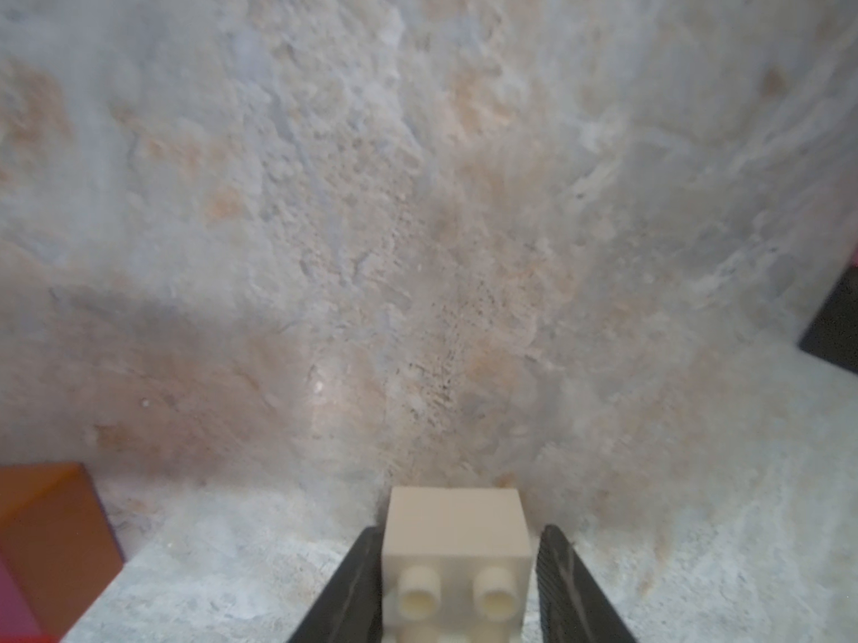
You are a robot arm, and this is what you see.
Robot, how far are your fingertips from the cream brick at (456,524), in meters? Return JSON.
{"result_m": 0.014}
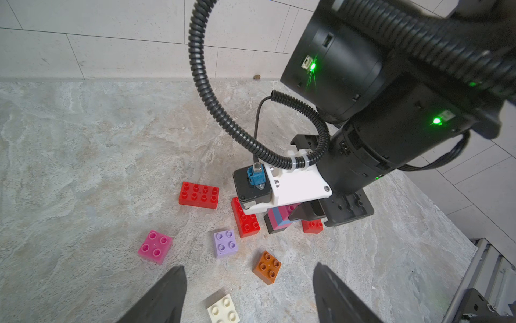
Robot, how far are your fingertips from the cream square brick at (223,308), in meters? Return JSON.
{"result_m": 0.172}
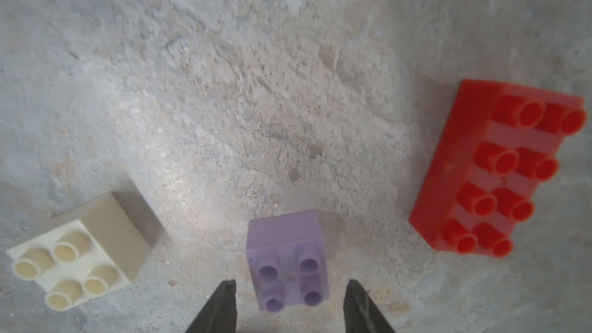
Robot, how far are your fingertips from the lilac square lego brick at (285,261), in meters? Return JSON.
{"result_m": 0.011}
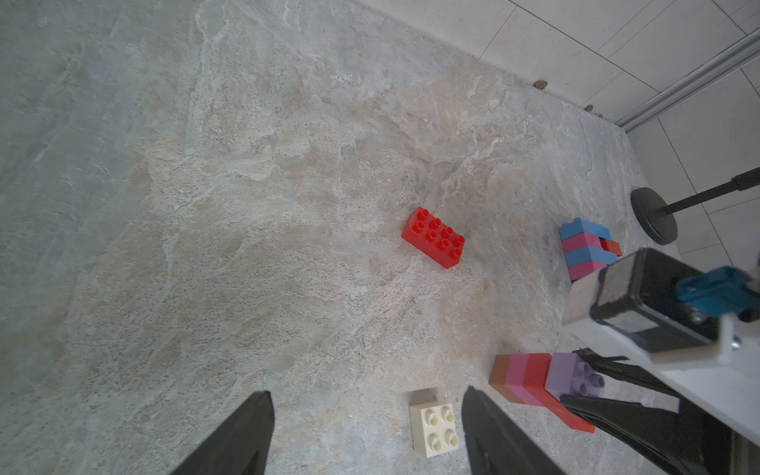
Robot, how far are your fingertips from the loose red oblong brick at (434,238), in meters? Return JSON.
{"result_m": 0.186}
